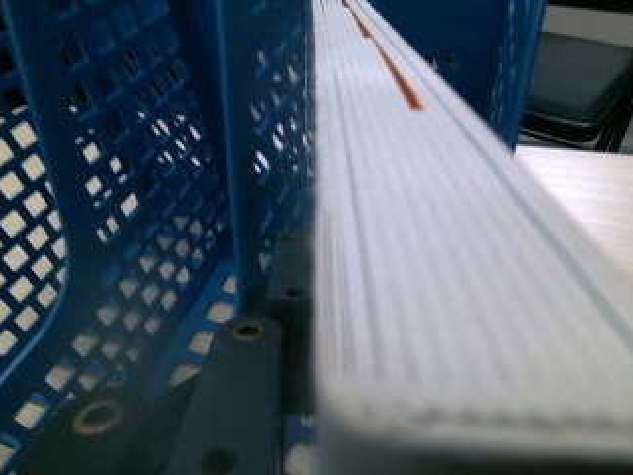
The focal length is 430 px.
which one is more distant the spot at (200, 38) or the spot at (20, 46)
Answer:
spot at (200, 38)
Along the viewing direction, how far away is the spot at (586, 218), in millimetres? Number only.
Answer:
317
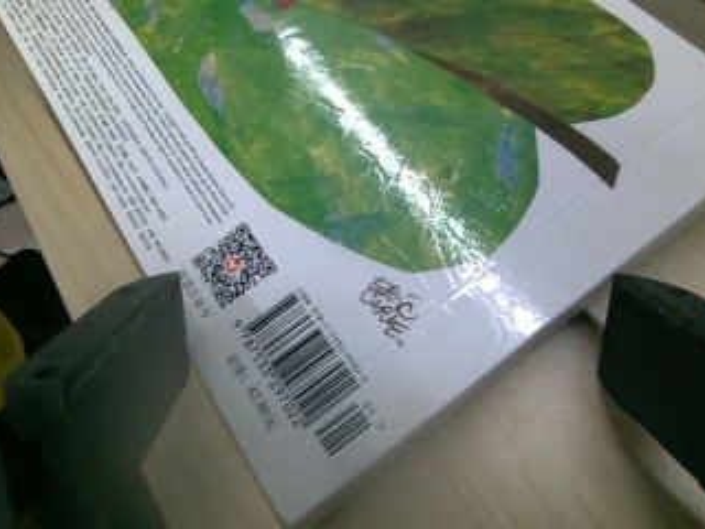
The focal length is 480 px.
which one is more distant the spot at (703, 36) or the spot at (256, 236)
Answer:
spot at (703, 36)
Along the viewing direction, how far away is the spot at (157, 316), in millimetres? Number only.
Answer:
75
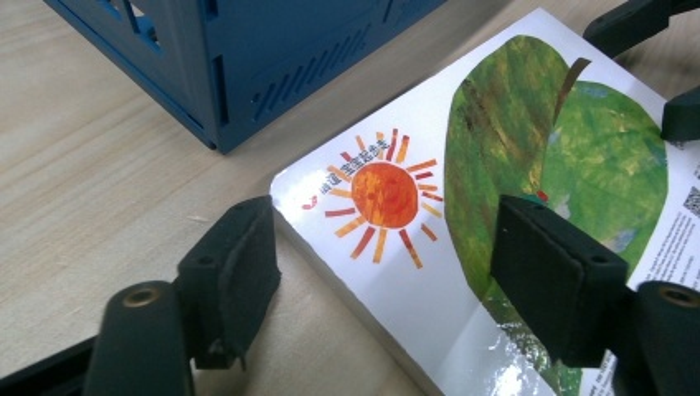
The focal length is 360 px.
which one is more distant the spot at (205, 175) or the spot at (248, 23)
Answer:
spot at (205, 175)
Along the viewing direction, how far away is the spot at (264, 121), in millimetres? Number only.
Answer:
127
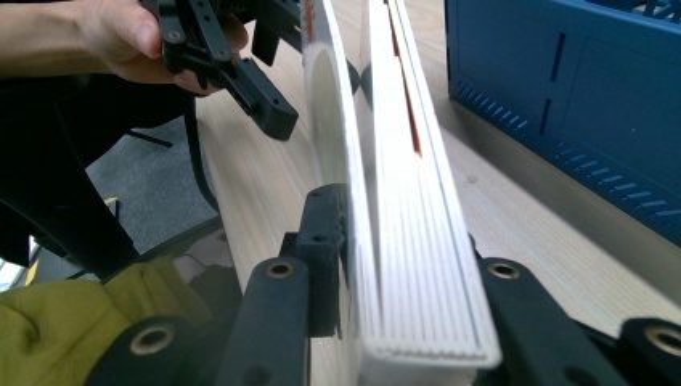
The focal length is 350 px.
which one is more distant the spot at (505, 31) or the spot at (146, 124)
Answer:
spot at (146, 124)
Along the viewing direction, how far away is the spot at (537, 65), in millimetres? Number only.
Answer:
175
